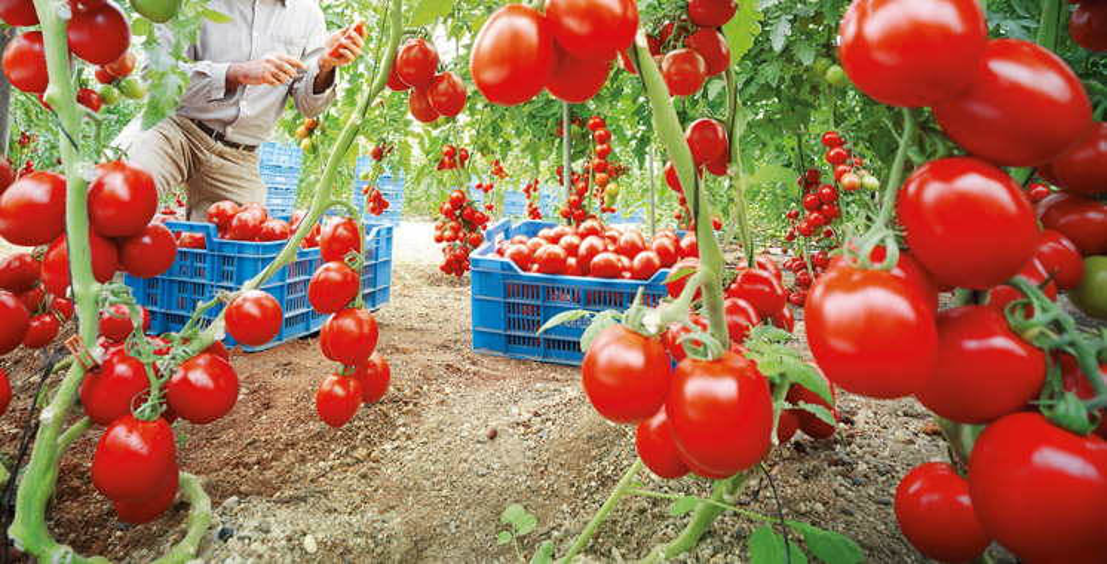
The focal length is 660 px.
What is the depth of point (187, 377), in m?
0.73
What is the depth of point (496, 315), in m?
1.55
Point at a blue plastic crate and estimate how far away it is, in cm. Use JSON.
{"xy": [247, 266], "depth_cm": 149.7}
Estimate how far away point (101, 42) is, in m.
0.68
